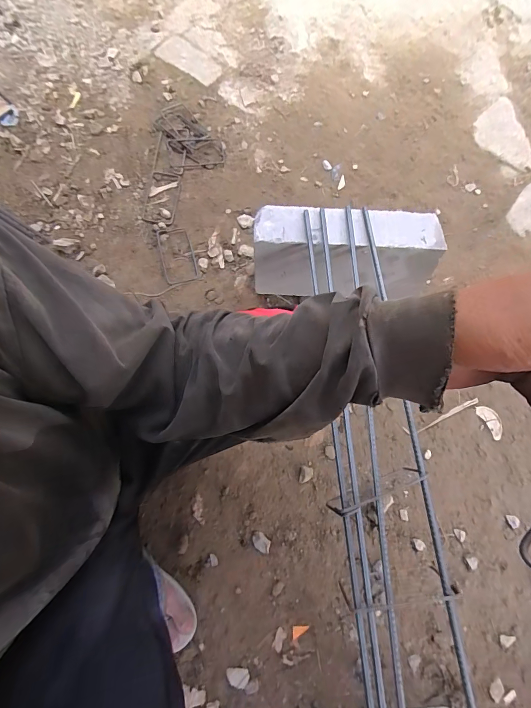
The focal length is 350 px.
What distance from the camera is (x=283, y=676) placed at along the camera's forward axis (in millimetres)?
548

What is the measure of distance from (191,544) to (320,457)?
0.959ft

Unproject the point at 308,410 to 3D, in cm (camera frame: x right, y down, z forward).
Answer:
(3.4, 4.4, 26.0)

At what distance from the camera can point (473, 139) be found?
1023mm

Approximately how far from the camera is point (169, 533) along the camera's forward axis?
636mm

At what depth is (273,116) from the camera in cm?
103.0

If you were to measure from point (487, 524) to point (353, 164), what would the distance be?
92.5cm

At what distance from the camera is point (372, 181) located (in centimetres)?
95.2

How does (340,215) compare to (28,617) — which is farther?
(340,215)

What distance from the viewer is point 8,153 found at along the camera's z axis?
95.0 cm

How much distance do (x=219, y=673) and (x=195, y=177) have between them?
3.497 ft

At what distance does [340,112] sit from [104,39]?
74.0 cm

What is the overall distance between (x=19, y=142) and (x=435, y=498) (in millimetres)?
1321

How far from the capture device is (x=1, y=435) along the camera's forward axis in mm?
208

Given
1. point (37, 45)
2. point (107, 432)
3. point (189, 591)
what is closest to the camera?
point (107, 432)

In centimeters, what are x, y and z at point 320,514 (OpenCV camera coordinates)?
(10.8, 31.1, 65.1)

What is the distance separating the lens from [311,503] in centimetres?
65.8

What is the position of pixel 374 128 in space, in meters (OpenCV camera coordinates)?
(0.319, -0.649, 1.027)

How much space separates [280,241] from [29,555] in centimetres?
54.8

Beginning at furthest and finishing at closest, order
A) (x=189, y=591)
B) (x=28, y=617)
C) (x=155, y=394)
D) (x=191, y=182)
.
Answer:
(x=191, y=182) → (x=189, y=591) → (x=155, y=394) → (x=28, y=617)

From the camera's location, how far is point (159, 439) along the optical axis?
31.5 centimetres

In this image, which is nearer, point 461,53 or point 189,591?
point 189,591

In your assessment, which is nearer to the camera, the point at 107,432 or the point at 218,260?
the point at 107,432
